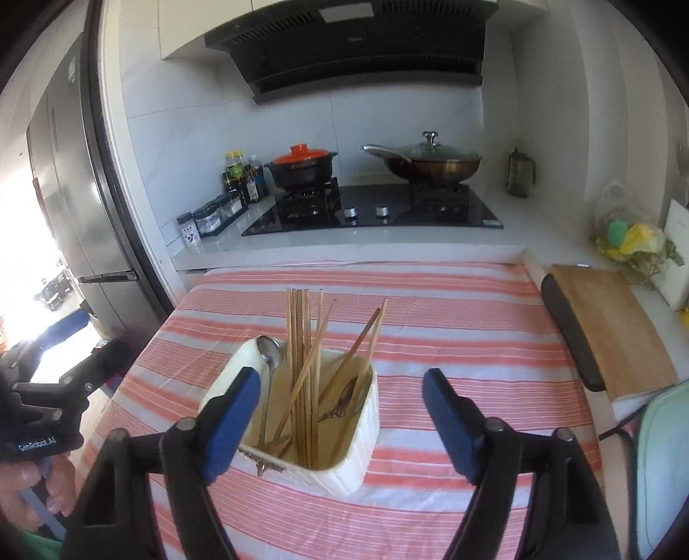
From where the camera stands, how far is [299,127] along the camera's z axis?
0.943m

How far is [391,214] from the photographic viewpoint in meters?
0.709

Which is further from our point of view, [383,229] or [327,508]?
[383,229]

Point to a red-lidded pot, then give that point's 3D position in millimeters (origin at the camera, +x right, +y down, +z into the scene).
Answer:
(302, 166), at (-116, -403, 737)

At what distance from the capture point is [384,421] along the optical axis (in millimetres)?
316

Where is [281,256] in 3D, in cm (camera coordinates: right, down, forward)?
(-14.9, -10.5, 65.6)

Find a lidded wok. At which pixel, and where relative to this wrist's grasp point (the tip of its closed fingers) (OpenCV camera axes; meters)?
(431, 162), offset (0.238, -0.393, 0.471)

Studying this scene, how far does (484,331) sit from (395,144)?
0.858m

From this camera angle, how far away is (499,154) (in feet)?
2.720

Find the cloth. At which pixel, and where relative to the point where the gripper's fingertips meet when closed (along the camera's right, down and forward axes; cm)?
[452,310], offset (20.7, -1.3, 32.9)

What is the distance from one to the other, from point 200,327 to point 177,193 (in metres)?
0.539

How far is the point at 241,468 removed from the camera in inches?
11.00

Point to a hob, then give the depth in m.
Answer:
[375, 211], 0.739 m

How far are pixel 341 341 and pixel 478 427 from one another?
0.374 metres

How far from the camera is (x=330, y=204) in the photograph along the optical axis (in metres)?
0.827

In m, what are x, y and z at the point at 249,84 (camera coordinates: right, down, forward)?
(-0.347, -0.822, 0.729)

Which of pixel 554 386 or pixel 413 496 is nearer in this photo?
pixel 413 496

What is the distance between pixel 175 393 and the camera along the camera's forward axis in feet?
1.254

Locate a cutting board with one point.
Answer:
(612, 328)

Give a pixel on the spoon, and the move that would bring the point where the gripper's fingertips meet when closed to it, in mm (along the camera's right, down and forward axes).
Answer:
(270, 351), offset (-80, 25, 162)

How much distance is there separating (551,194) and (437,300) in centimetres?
63.6

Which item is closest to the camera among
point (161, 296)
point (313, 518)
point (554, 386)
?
point (313, 518)

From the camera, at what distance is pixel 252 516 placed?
0.738 ft
